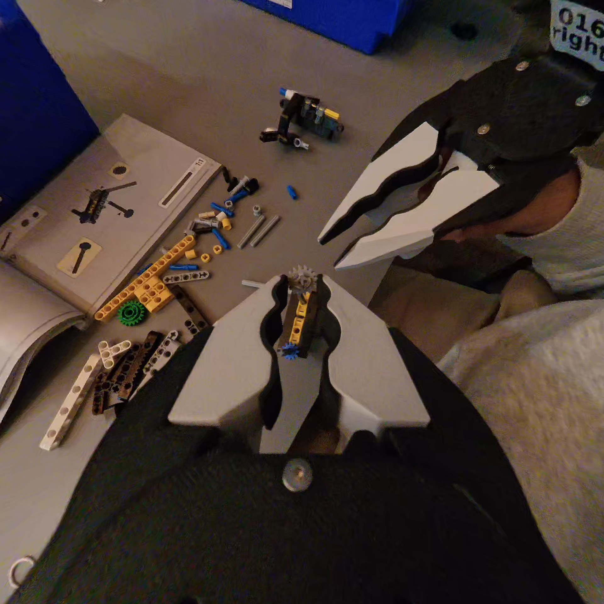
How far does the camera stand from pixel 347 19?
0.289 metres

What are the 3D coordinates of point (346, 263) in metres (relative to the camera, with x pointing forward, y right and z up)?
(0.175, 0.031, 0.027)

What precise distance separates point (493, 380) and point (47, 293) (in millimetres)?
335

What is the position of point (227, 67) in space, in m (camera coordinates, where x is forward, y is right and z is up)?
(0.300, -0.088, 0.278)

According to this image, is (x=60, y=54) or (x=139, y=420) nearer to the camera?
(x=139, y=420)

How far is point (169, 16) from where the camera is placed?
321 millimetres

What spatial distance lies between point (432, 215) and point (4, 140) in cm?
33.5

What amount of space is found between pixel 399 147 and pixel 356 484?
19.1cm

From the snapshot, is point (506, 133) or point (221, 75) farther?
point (221, 75)

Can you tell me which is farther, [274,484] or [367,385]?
[367,385]

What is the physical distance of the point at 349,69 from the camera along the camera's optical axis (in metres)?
0.304

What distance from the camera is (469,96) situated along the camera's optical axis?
0.503ft

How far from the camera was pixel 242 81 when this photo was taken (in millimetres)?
294

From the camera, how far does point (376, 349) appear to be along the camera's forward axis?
0.280 feet

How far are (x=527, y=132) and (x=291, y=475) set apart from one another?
19.6cm

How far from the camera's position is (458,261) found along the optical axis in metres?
1.010

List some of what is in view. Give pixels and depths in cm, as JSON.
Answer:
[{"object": "green gear", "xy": [131, 312], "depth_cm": 21.4}, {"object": "gear block", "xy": [299, 322], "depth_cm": 20.4}, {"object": "yellow beam", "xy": [147, 281], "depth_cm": 21.8}, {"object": "booklet", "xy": [131, 202], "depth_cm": 24.2}, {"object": "blue pin", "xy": [291, 192], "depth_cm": 24.8}, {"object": "black build", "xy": [304, 117], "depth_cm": 26.0}]

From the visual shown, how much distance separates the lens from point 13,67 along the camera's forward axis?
189mm
